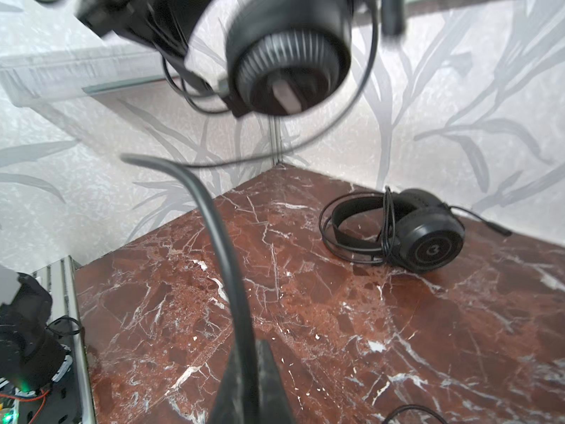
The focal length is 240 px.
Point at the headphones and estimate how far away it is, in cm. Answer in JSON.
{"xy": [420, 237], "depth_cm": 36.7}
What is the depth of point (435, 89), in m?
0.491
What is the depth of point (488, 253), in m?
0.422
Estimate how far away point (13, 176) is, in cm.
51.3
